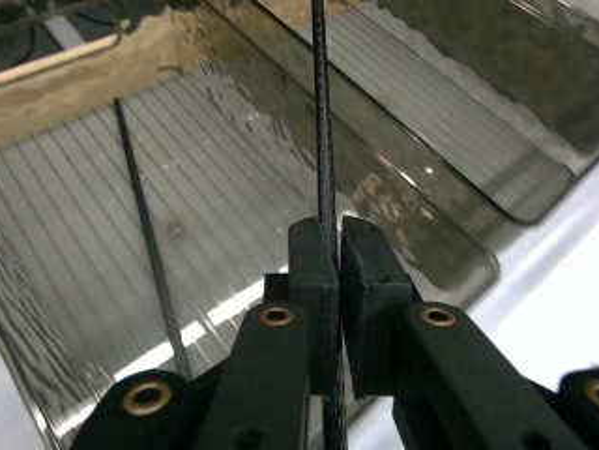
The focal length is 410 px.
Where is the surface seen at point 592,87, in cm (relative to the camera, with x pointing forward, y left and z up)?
(26.9, -19.4, 9.1)

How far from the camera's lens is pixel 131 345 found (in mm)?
198

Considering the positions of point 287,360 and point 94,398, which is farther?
point 94,398

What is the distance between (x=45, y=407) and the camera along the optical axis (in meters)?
0.118

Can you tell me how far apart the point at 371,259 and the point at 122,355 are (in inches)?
6.31

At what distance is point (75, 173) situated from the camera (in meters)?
0.244

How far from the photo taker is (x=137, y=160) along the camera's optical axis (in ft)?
0.833

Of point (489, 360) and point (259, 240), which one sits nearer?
point (489, 360)

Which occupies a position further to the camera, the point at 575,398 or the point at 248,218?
the point at 248,218

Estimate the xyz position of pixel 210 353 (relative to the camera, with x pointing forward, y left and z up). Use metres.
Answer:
(0.200, 0.044, -0.063)

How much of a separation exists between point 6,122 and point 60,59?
0.052 metres

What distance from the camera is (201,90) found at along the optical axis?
287 mm

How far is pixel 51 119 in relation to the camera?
0.857ft

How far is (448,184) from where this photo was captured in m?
0.182

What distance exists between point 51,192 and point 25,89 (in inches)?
2.70

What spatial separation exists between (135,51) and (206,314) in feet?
0.605

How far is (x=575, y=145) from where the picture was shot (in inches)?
11.64
